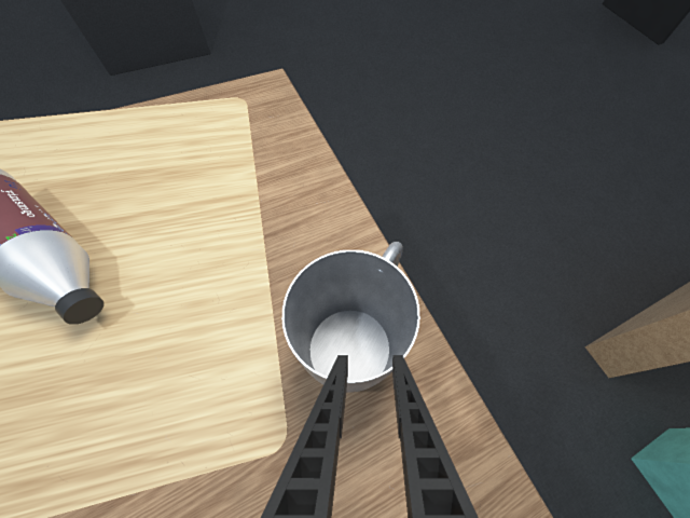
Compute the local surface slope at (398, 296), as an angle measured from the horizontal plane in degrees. 89
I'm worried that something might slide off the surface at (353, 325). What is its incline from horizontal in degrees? 0
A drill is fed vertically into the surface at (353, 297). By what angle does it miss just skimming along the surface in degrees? 5
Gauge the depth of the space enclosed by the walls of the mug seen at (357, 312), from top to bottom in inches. 4
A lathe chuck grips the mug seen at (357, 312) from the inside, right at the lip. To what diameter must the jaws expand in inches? 3
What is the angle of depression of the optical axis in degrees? 63
